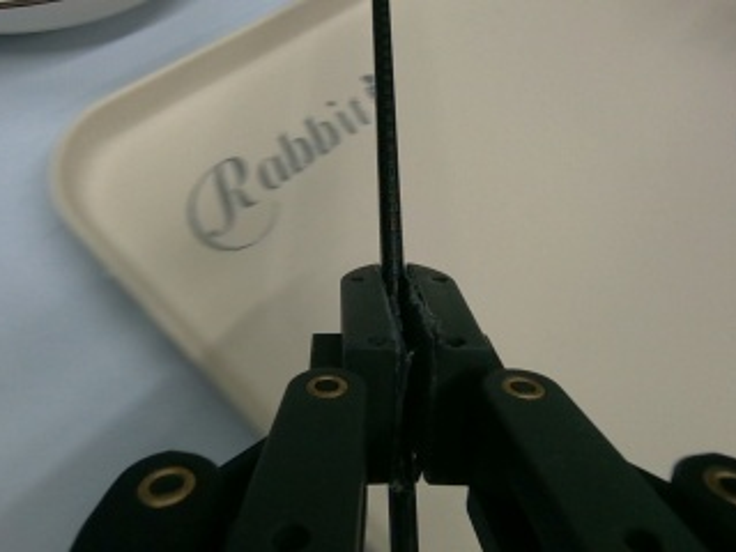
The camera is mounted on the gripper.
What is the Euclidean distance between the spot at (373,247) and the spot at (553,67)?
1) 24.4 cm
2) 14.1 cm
2) 14.1 cm
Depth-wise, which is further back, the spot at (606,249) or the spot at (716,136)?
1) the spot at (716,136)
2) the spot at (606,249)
1) the spot at (716,136)
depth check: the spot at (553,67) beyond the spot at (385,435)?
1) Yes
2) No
1) Yes
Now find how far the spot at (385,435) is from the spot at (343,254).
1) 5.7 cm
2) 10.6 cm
2) 10.6 cm
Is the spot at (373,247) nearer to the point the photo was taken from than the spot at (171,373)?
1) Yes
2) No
2) No
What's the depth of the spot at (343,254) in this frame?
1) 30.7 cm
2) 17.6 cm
2) 17.6 cm
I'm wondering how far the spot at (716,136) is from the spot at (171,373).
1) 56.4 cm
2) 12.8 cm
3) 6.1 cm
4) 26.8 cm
4) 26.8 cm
